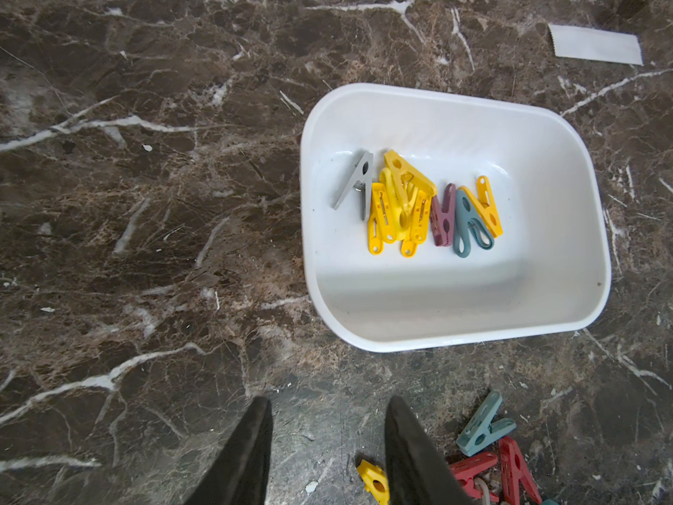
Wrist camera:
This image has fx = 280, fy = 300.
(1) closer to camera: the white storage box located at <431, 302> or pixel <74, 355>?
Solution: Closer: pixel <74, 355>
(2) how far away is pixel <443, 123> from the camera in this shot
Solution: The depth is 23.0 cm.
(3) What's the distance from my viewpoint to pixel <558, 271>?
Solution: Depth: 26.0 cm.
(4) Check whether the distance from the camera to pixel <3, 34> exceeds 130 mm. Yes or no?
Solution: yes
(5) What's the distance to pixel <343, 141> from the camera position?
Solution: I'd say 23.6 cm.
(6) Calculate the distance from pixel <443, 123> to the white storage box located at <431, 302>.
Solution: About 13.9 cm apart.
